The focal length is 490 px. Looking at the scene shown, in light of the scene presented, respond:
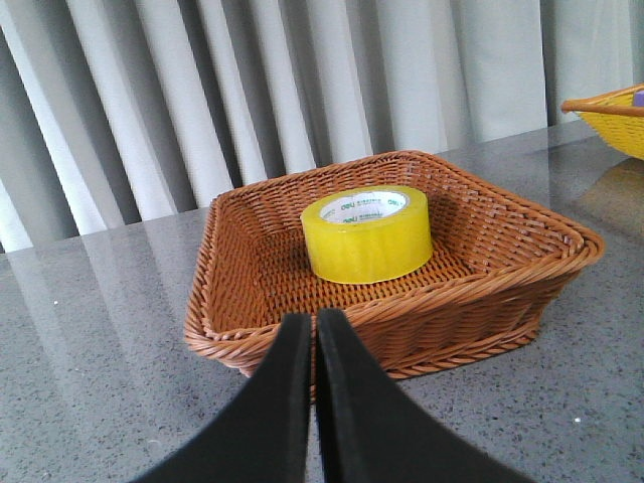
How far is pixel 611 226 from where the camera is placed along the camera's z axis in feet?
1.398

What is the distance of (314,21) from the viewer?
67.9 cm

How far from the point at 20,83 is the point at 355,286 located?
555 mm

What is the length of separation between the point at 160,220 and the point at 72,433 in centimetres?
41.3

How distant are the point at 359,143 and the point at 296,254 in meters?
0.304

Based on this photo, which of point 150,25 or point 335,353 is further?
point 150,25

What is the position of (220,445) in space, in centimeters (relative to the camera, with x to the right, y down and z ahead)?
(-1.3, 3.0, 6.5)

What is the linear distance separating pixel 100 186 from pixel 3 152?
12.6cm

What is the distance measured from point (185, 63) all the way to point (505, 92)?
45.9 centimetres

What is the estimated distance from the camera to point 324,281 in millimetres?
409

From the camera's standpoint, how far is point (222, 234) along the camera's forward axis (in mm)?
421

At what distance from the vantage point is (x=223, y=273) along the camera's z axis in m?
0.353

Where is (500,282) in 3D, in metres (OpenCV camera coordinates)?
(0.091, 0.032, 0.253)

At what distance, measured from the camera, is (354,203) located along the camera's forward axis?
1.493ft

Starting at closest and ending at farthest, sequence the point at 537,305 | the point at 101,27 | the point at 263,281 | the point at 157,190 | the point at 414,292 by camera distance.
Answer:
the point at 414,292
the point at 537,305
the point at 263,281
the point at 101,27
the point at 157,190

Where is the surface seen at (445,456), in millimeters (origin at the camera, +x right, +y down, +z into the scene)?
(15, 30, 62)

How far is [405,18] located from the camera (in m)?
0.685

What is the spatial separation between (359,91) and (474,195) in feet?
1.184

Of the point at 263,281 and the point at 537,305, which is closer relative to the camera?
the point at 537,305

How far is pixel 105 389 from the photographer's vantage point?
340mm

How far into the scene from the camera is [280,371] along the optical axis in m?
0.085

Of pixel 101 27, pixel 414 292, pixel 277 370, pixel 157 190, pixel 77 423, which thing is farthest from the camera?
pixel 157 190

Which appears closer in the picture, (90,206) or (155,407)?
(155,407)
